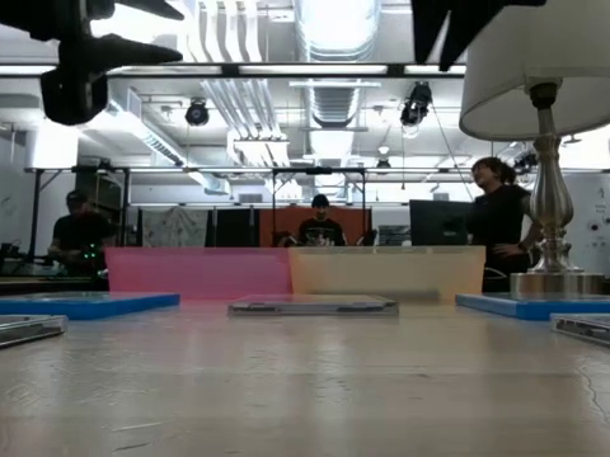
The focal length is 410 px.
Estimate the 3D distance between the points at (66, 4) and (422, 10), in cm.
28.6
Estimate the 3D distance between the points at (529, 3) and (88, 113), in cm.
42.3
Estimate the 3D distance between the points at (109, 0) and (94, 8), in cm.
2.0
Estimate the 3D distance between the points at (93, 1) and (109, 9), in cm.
2.1
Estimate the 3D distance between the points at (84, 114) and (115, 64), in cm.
6.6
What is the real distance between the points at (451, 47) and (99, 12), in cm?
32.9
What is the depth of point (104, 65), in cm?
33.3
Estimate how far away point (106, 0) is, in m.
0.387
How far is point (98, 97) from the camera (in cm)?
39.7
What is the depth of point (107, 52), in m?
0.328
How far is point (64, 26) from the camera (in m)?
0.322
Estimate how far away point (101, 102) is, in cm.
39.7
